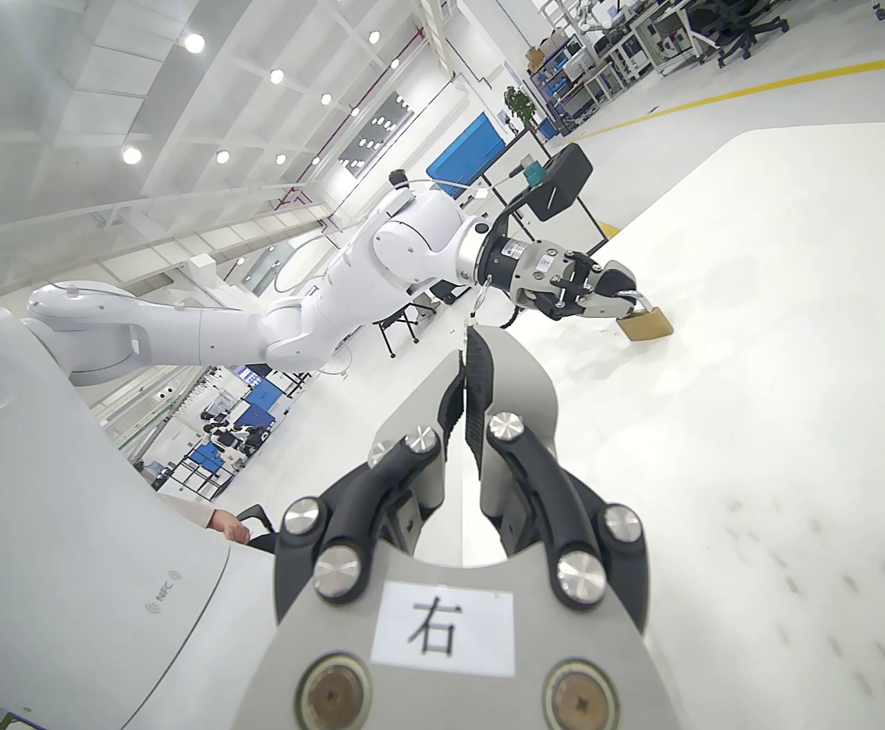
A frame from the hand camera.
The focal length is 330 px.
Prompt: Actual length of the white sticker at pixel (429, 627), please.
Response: 2.2 centimetres

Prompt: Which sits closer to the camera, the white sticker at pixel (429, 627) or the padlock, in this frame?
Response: The white sticker

